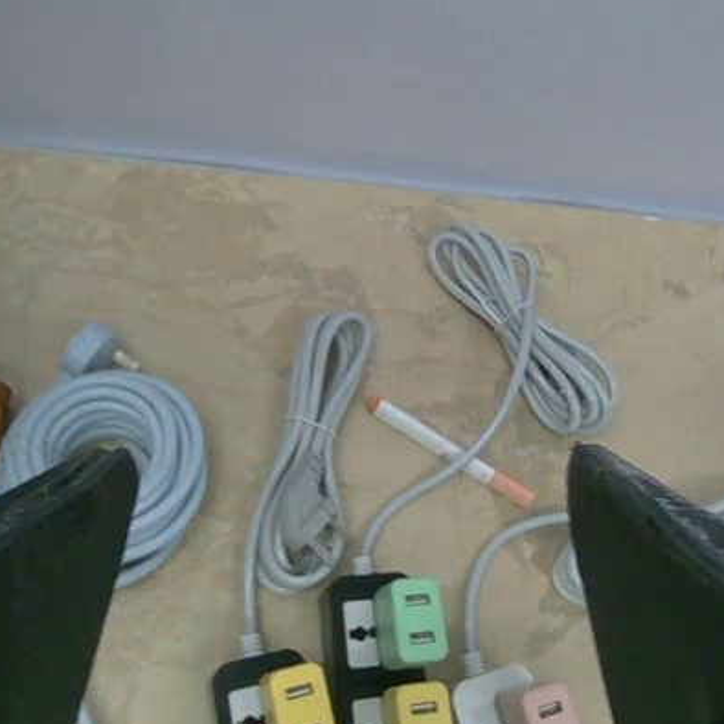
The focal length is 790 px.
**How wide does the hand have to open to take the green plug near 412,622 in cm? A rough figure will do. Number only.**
3

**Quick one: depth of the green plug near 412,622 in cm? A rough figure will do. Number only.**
39

